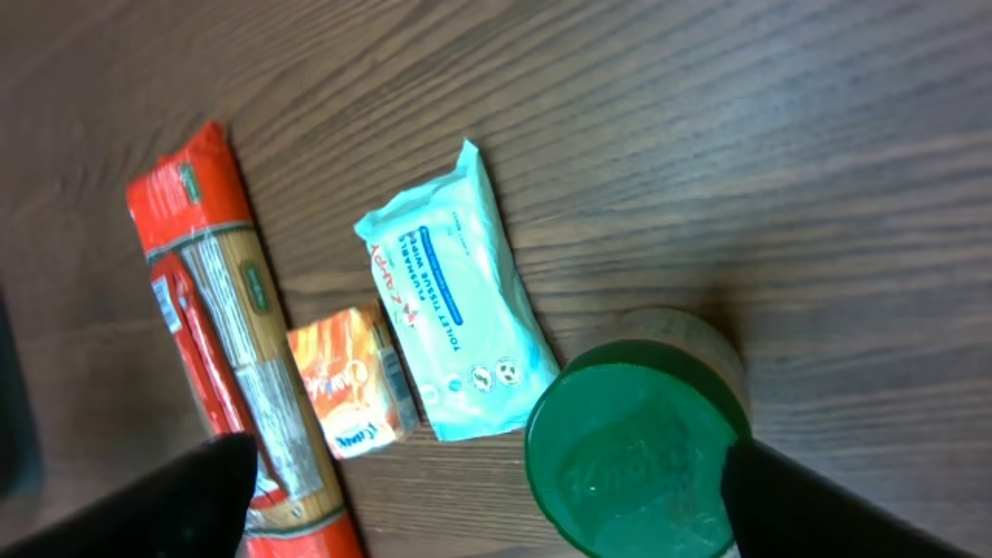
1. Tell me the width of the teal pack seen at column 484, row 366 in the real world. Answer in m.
0.066
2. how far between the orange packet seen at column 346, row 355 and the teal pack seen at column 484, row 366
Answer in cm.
7.7
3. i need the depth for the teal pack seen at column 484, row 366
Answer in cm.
23.5
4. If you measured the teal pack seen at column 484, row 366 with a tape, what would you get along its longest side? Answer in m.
0.125
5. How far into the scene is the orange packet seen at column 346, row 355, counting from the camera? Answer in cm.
26.1
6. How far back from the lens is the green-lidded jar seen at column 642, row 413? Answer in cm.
14.2
